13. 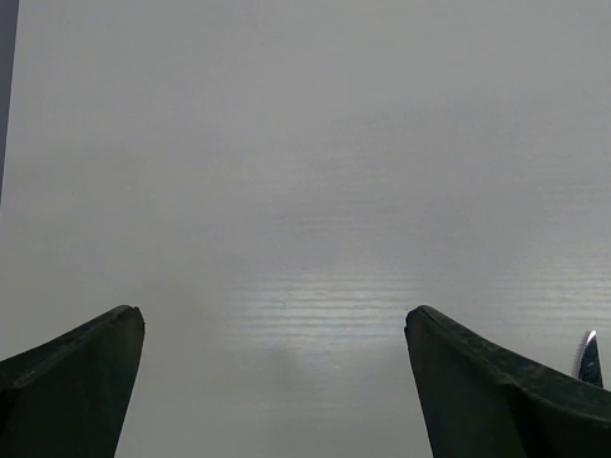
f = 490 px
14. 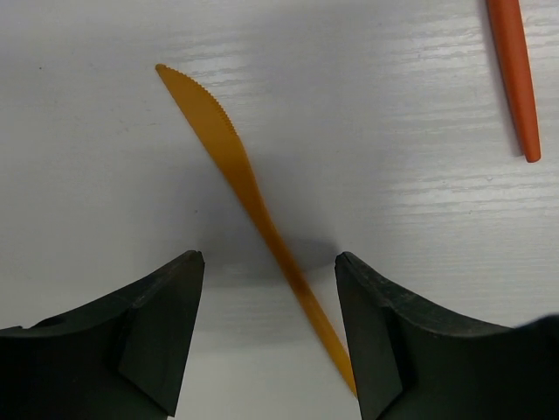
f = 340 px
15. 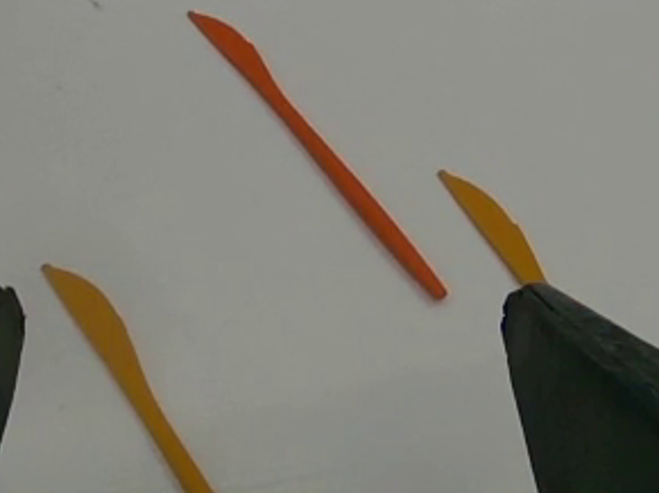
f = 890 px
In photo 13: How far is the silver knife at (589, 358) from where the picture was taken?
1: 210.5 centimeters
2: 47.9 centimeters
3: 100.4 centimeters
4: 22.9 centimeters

4

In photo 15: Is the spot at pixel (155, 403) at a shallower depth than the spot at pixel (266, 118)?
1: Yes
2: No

1

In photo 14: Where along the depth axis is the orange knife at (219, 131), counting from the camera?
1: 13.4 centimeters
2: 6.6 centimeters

1

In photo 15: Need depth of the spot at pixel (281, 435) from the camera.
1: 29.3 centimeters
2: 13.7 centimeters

1

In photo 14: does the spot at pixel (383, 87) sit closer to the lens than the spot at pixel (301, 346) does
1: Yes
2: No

1

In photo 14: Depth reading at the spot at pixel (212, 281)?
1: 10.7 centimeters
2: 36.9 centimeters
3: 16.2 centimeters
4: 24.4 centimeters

3

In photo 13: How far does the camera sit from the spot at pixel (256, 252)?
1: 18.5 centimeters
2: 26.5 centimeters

2

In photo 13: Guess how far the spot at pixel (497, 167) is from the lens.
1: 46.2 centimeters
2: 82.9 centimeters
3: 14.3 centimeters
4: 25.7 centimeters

4

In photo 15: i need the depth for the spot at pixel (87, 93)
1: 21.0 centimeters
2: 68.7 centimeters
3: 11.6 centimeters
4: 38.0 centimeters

4

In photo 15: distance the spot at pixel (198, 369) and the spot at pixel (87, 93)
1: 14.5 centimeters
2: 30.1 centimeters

1

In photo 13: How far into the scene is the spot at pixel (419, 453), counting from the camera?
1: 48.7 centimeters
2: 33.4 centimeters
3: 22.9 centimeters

3

